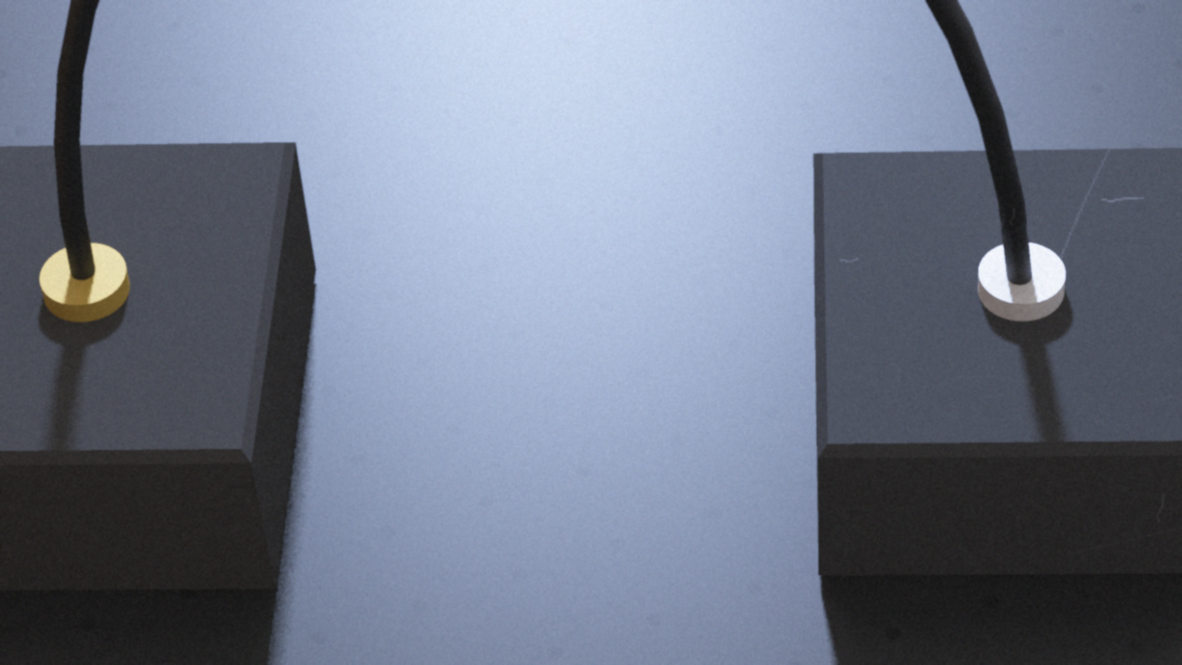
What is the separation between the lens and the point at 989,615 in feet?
2.207

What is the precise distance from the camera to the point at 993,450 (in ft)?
2.137

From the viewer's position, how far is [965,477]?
65.6 centimetres

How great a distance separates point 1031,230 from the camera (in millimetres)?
690

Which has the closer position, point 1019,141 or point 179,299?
point 179,299

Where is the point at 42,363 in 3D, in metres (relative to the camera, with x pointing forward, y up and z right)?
(0.675, -0.006, -0.110)

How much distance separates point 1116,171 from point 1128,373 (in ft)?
0.188

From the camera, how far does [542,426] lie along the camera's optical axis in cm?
71.4

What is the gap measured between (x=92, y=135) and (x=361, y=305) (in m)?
0.088

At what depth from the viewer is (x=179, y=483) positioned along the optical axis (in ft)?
2.171

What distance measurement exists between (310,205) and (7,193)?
0.081 metres

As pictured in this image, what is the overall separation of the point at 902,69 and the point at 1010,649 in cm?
17.2

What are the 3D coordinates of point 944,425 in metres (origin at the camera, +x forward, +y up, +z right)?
(0.655, -0.018, 0.069)

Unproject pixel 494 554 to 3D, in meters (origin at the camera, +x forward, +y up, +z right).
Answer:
(0.690, -0.046, -0.020)

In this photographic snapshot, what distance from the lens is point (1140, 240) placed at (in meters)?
0.687

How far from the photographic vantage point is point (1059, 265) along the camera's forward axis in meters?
0.676

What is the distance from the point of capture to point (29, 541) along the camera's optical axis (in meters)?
0.677

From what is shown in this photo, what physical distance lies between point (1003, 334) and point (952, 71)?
0.129 metres

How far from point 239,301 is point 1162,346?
186 mm

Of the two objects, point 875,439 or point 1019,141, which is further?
point 1019,141
